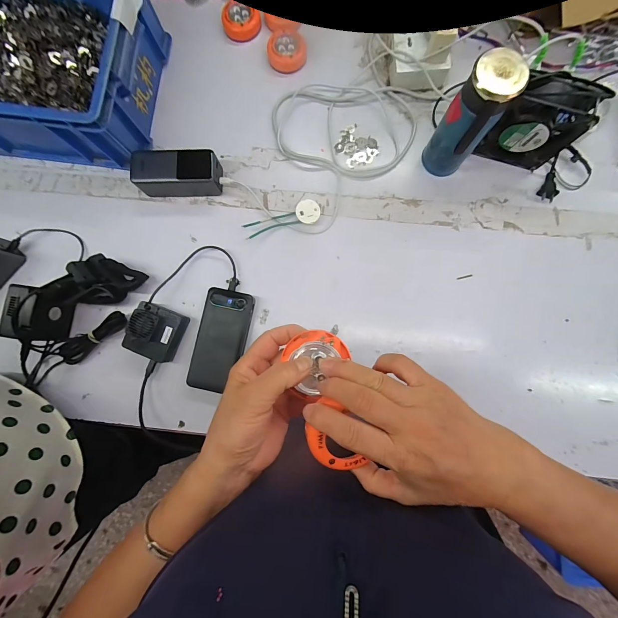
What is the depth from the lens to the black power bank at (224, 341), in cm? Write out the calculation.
Opposite edges: (233, 290), (208, 391)
Real span across the line of sight ≈ 16.3 cm
Span in pixels = √((233 − 208)² + (391 − 290)²) = 104 px
Focal length ≈ 300 px
Distance from the camera = focal length × real span / span in pixels = 300 × 16.3 / 104 = 47.0 cm
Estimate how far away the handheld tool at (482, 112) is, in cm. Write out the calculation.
Opposite edges: (519, 52), (423, 166)
Real span across the line of sight ≈ 20.7 cm
Span in pixels = √((519 − 423)² + (166 − 52)²) = 149 px
Distance from the camera = focal length × real span / span in pixels = 300 × 20.7 / 149 = 41.7 cm
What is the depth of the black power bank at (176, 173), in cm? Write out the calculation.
Opposite edges: (129, 174), (223, 172)
Real span across the line of sight ≈ 15.2 cm
Span in pixels = √((223 − 129)² + (174 − 172)²) = 94 px
Distance from the camera = focal length × real span / span in pixels = 300 × 15.2 / 94 = 48.5 cm
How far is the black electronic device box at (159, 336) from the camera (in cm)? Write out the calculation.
Opposite edges: (128, 320), (180, 343)
Real span across the line of sight ≈ 8.8 cm
Span in pixels = √((180 − 128)² + (343 − 320)²) = 57 px
Distance from the camera = focal length × real span / span in pixels = 300 × 8.8 / 57 = 46.3 cm
